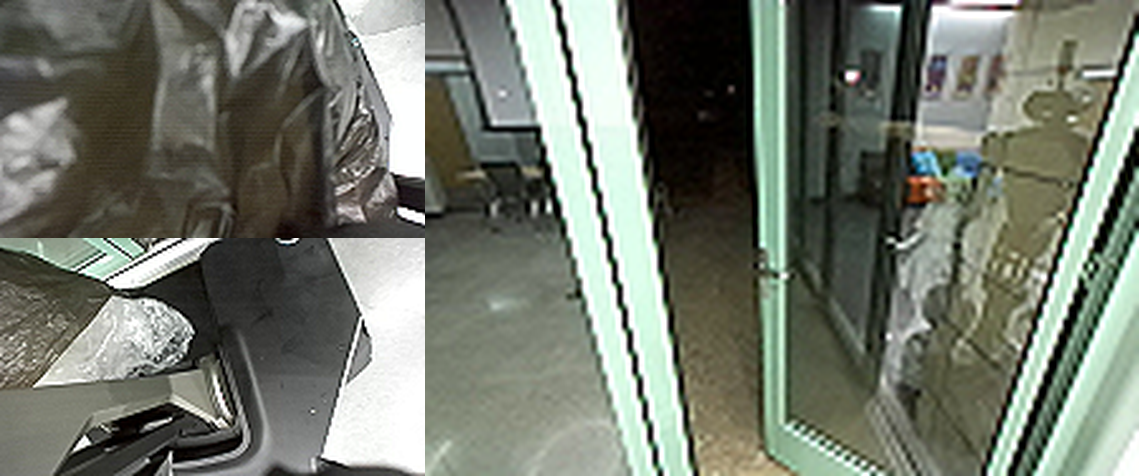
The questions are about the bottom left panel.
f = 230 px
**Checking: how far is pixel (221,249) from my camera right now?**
Pixel (221,249) sits about 442 mm away.

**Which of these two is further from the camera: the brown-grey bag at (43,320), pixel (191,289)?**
Pixel (191,289) is more distant.

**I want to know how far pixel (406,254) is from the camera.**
I'd say 529 mm.

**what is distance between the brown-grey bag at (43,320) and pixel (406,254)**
Roughly 717 mm.

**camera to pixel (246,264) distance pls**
Maybe 422 mm.

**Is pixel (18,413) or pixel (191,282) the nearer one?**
Going with pixel (18,413).

